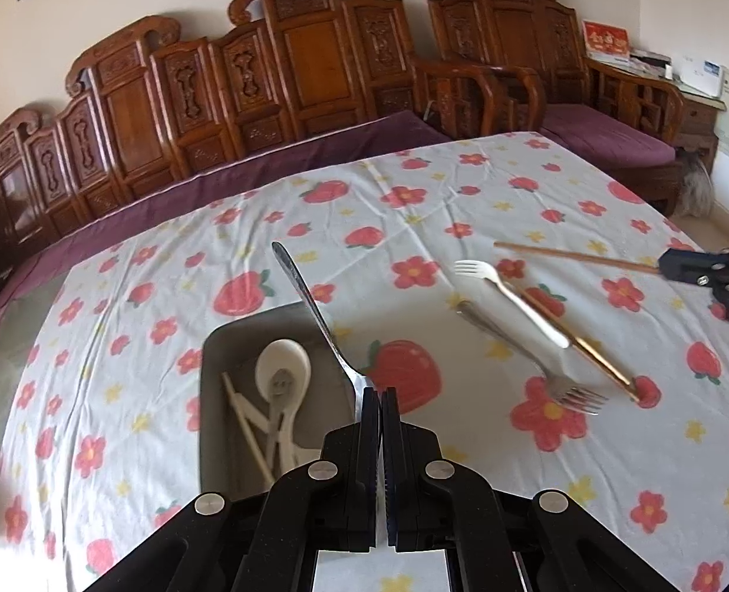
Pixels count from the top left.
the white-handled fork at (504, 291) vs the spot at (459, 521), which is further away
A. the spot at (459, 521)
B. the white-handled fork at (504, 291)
B. the white-handled fork at (504, 291)
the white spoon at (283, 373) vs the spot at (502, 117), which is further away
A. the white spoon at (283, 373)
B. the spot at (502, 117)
B. the spot at (502, 117)
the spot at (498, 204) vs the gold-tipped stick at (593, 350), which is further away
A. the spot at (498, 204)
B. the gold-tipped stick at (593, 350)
A. the spot at (498, 204)
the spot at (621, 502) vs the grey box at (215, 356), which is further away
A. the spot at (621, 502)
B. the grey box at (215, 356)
B. the grey box at (215, 356)
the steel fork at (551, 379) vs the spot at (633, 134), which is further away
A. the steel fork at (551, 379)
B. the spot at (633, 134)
B. the spot at (633, 134)
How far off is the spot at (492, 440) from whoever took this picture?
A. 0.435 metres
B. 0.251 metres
B. 0.251 metres
